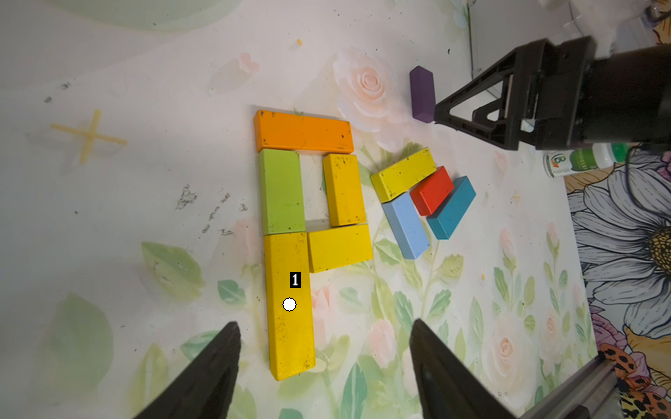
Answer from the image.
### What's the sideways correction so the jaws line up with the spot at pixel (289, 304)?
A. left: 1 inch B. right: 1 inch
A. left: 1 inch

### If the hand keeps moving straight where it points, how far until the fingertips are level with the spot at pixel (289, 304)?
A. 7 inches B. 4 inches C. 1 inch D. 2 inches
D. 2 inches

